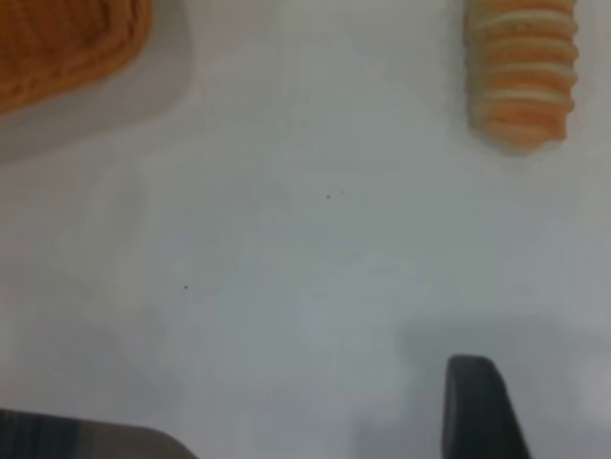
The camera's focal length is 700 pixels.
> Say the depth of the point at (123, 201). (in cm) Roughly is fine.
Roughly 44 centimeters
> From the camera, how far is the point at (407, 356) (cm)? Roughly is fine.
Roughly 41 centimeters
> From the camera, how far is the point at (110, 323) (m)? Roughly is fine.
Roughly 0.43 meters
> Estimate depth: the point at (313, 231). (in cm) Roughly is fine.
Roughly 43 centimeters
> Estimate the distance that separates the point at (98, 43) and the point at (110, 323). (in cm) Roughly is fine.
Roughly 17 centimeters
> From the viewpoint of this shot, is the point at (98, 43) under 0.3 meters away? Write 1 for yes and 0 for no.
0
